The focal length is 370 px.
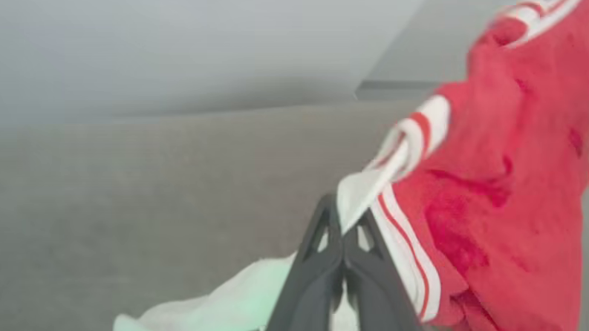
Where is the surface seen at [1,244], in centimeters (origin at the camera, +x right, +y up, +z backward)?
(-15.6, -4.2, -21.5)

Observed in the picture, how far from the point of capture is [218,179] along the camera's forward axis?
277mm

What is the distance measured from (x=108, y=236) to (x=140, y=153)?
6.1 cm

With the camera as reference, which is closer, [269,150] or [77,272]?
[77,272]

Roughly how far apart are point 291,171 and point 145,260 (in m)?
0.121

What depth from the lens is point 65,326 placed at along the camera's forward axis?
20.6 cm

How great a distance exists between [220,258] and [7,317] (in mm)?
108

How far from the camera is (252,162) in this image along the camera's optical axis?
0.295 m

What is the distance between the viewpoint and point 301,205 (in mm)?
291

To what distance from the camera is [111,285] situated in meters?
0.223

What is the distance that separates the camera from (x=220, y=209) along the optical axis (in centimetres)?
26.7

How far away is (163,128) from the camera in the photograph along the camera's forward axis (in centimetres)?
28.3

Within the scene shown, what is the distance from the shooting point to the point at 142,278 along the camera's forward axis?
23.0 cm

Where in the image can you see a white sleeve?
(216,324)

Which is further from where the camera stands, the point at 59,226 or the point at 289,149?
the point at 289,149

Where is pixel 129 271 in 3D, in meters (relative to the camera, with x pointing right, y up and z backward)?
(-0.094, -0.061, -0.229)
